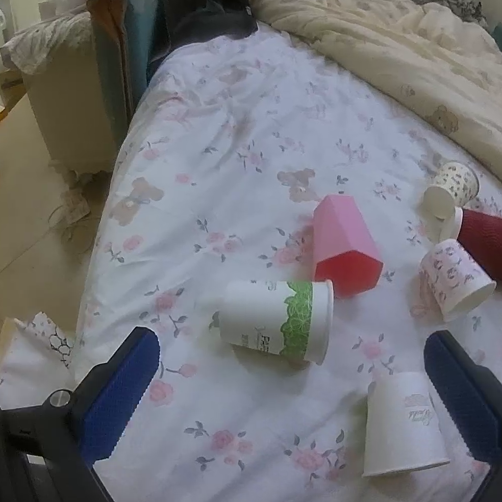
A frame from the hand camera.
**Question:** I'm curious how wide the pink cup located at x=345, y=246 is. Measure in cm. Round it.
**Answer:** 6 cm

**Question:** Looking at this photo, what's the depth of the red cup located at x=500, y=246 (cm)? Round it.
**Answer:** 32 cm

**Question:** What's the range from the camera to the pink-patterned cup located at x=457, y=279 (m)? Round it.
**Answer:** 0.28 m

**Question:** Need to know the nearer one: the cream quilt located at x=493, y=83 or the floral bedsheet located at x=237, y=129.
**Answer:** the floral bedsheet

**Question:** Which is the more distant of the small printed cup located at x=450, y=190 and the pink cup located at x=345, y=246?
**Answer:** the small printed cup

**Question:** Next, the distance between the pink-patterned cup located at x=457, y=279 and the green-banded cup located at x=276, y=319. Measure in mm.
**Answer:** 190 mm

